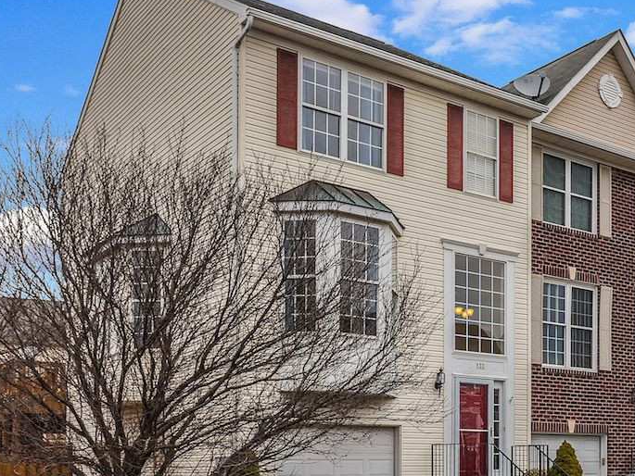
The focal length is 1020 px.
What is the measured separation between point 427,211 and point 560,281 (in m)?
4.21

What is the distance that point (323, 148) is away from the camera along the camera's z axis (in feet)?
58.5

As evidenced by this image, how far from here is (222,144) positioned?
56.0 feet

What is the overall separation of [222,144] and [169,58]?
338cm

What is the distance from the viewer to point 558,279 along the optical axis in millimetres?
21288

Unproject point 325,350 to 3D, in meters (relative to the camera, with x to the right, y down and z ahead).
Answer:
(0.10, 1.38, 12.50)

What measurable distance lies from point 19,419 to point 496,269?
10.6 metres

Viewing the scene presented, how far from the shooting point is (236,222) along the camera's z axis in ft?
41.3

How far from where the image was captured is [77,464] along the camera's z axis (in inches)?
494

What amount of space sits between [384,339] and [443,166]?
693 cm

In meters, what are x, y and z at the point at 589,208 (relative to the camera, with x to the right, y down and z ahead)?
(6.04, -0.66, 22.42)

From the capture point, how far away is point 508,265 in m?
20.1

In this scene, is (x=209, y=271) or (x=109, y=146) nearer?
(x=209, y=271)

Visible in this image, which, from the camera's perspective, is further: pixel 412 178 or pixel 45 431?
pixel 412 178

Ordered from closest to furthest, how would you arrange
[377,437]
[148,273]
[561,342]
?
[148,273]
[377,437]
[561,342]

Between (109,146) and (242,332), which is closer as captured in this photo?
(242,332)

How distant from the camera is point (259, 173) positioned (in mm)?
15401

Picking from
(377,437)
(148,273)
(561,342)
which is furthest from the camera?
(561,342)

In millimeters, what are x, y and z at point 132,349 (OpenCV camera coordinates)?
(-2166, 1311, 12088)

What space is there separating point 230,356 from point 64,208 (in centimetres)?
260

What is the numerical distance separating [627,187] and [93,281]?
600 inches

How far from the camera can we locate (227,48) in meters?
17.4

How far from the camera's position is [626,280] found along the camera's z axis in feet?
74.6
